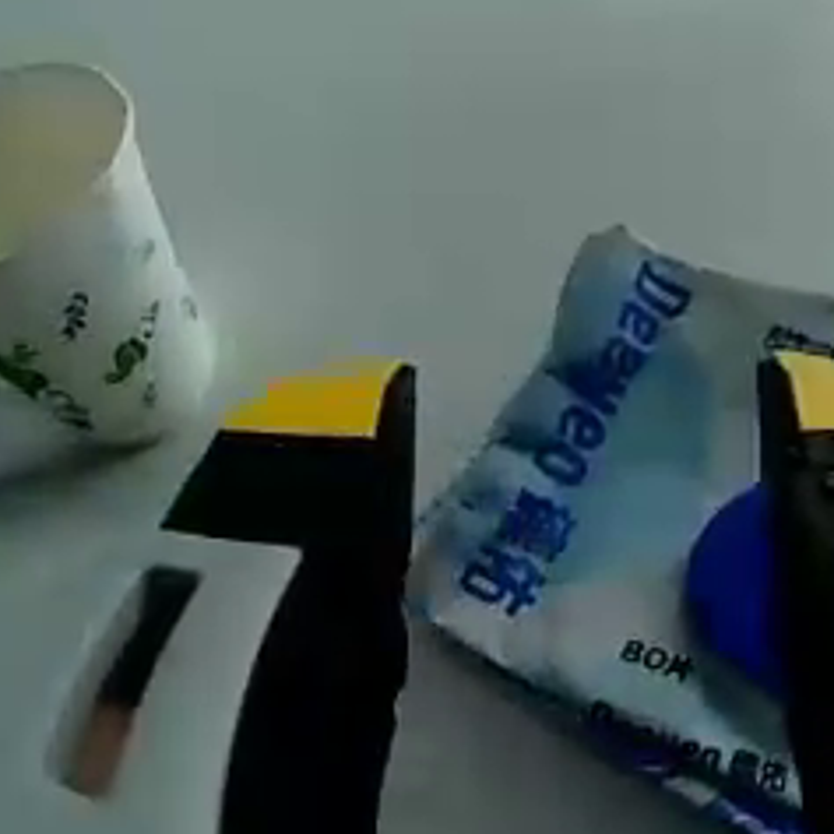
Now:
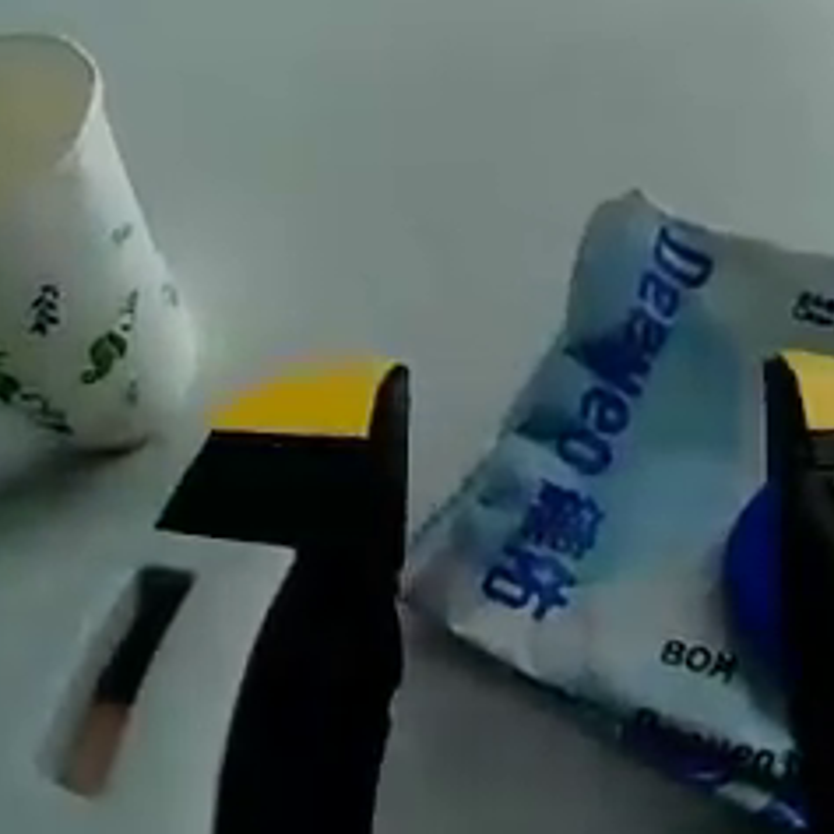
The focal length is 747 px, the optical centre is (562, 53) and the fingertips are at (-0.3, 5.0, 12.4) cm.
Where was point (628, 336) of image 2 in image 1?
[605, 361]
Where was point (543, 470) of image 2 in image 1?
[524, 479]
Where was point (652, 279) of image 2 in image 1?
[633, 309]
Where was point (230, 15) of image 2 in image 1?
[255, 43]
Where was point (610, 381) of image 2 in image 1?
[588, 401]
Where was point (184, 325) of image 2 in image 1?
[201, 334]
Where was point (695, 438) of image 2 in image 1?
[666, 454]
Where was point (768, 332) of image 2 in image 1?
[741, 359]
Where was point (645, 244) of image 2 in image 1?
[627, 276]
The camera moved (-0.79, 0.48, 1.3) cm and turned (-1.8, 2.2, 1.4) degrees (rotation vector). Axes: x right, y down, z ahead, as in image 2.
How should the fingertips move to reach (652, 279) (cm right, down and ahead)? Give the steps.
Match in image 1: (633, 309)
Lens distortion: small
Without the rotation = (633, 309) rotated by (1.8, -2.2, -1.4) degrees = (609, 281)
Disparity in x = 609 - 652 = -43 px
Pixels from centre = 609 - 562 = 47 px
Depth = (focal length * move right - pixels from centre * move ahead) / disparity = (747 * (-0.79) - 47 * 1.3) / (-43) = (-590.13 - 61.1) / (-43) = -651.23 / (-43) = 15.1 cm
Right of the camera ~ 1.9 cm
Down from the camera ~ 4.8 cm
From the fingertips = (right, down, depth) - fingertips = (1.9, 4.8, 15.1) - (-0.3, 5.0, 12.4) = (2.2, -0.2, 2.7) cm
Between the fingers? no
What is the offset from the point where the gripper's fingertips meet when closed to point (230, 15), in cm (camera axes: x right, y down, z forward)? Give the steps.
Match in image 1: (255, 43)
Lens distortion: too large to triangulate
Estimated depth ~ 27.2 cm
Right of the camera ~ -13.1 cm
Down from the camera ~ -1.5 cm
From the fingertips = (right, down, depth) - fingertips = (-13.1, -1.5, 27.2) - (-0.3, 5.0, 12.4) = (-12.8, -6.5, 14.8) cm
Between the fingers? no
